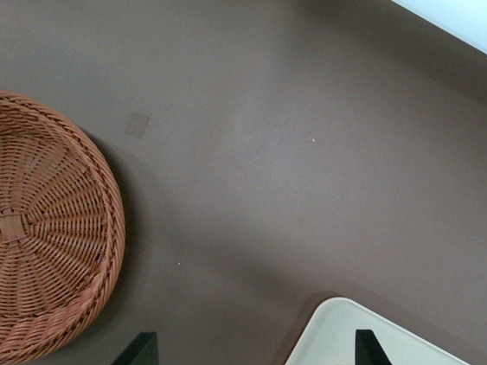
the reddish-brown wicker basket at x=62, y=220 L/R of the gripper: left
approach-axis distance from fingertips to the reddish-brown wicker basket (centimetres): 23.8
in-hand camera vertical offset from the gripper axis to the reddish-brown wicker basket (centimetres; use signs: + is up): 0.3
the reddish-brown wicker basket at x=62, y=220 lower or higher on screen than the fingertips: higher
